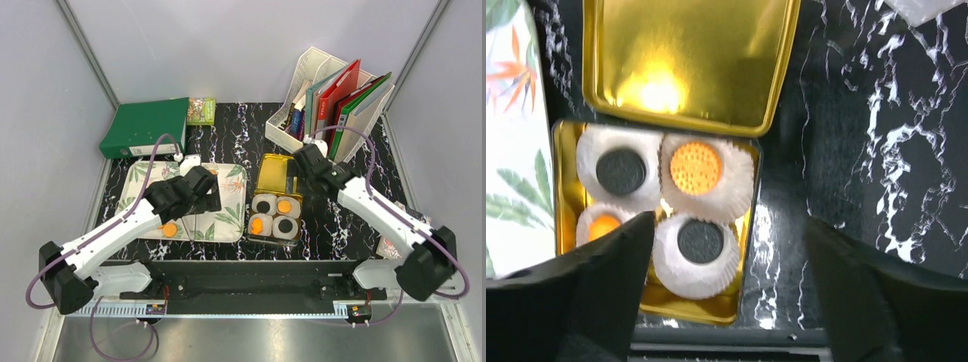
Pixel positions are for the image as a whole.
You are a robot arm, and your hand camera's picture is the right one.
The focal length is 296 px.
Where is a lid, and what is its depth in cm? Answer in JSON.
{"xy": [690, 53], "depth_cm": 26.0}
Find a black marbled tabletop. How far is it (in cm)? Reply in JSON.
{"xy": [877, 151], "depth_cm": 27.0}
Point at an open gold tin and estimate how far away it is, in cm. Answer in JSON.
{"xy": [701, 311], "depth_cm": 27.9}
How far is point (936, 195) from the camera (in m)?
0.275
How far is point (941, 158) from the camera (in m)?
0.267
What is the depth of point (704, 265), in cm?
29.3
